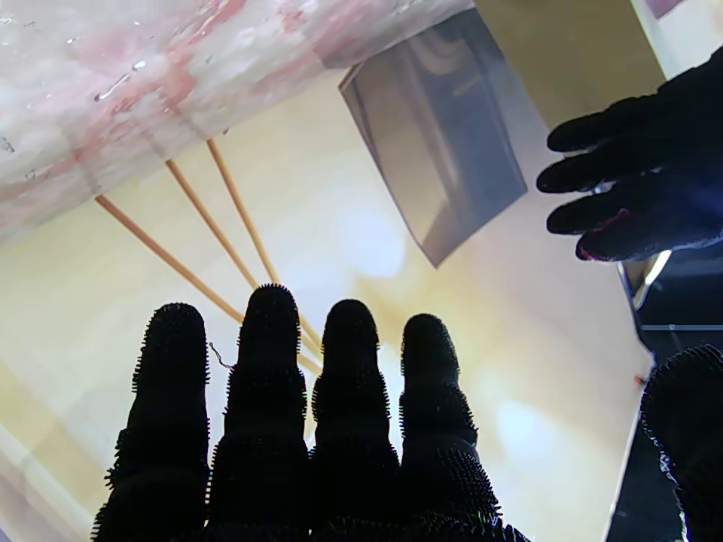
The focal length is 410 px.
Operator: Identify whichever of the spot at pixel column 529, row 406 and the spot at pixel column 593, row 292 lies farther from the camera.
Robot: It would be the spot at pixel column 593, row 292.
Operator: What's the camera's distance to the spot at pixel column 155, row 306 in m?
Robot: The spot at pixel column 155, row 306 sits about 0.531 metres away.
Operator: Distance of the spot at pixel column 593, row 292 relative to the spot at pixel column 0, row 122 in m?
Robot: I'd say 1.230 metres.
Operator: How much distance lies between the spot at pixel column 407, row 219 and the spot at pixel column 331, row 114, point to point in m?
Robot: Estimated: 0.233 metres.
Operator: how far away is the spot at pixel column 331, row 114 from the camera in this shot
In m, please.
Robot: 0.685 metres, roughly.
Operator: how far between the spot at pixel column 529, row 406 and the spot at pixel column 155, row 306
In m, please.
Robot: About 0.797 metres apart.
Operator: Quick one: depth of the spot at pixel column 0, row 122 in m?
Robot: Close to 0.214 metres.
Operator: which is nearer, the spot at pixel column 245, row 299 or the spot at pixel column 407, row 219
Robot: The nearer one is the spot at pixel column 245, row 299.
